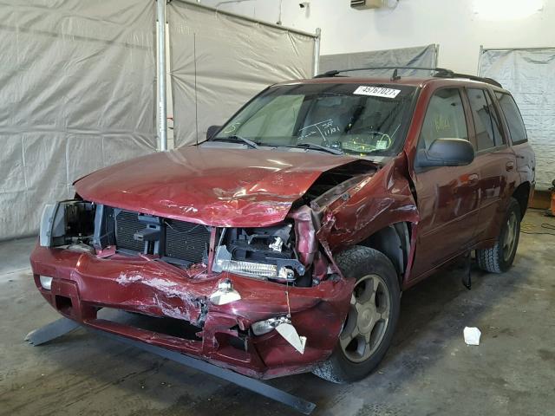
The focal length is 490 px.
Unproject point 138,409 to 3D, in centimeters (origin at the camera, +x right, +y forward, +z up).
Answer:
(-67, 238, -97)

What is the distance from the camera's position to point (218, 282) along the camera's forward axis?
2090mm

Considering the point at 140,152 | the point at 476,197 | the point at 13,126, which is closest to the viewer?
the point at 476,197

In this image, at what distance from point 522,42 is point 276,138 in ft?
23.9

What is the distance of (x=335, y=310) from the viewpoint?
217cm

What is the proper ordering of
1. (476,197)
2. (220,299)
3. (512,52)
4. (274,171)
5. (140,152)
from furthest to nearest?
(512,52) → (140,152) → (476,197) → (274,171) → (220,299)

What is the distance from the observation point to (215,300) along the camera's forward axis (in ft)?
6.70

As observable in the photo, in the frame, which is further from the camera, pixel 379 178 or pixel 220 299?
pixel 379 178

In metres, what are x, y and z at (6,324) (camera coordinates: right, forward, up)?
(-1.79, 3.28, -0.77)

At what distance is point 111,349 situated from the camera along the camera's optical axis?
117 inches

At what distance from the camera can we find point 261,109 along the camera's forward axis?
12.3ft

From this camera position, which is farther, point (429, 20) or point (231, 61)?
point (429, 20)

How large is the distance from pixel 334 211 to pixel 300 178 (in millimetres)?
241

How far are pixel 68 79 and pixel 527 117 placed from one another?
22.9ft

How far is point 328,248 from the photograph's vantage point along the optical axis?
2.19 metres

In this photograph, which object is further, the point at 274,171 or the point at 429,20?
the point at 429,20

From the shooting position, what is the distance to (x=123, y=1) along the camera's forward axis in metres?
5.37

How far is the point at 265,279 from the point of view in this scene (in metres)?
2.14

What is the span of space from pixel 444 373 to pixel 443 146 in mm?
1319

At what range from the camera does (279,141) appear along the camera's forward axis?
332 centimetres

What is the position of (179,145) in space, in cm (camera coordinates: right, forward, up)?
(-124, 621, 79)

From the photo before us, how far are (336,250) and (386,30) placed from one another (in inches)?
355

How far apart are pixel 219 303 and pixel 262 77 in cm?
564
